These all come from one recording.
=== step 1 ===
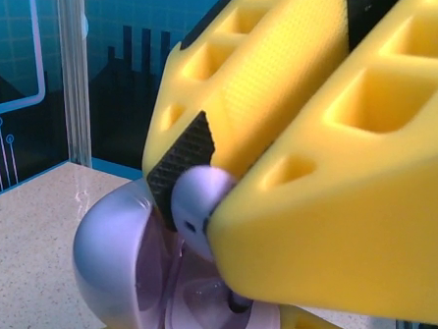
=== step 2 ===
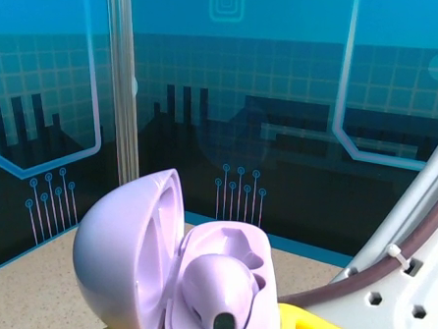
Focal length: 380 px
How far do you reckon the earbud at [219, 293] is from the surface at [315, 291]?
roughly 13.7 cm
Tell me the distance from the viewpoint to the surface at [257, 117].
roughly 80.2 cm
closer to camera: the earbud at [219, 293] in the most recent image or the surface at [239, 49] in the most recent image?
the earbud at [219, 293] in the most recent image
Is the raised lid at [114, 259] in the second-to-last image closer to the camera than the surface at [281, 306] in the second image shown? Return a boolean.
true
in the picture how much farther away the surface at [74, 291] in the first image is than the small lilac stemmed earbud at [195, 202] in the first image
roughly 44.5 cm
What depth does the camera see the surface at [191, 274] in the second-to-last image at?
roughly 7.1 cm
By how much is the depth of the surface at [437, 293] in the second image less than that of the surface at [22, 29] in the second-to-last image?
55.4 cm
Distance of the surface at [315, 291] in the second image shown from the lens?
roughly 18.1 cm
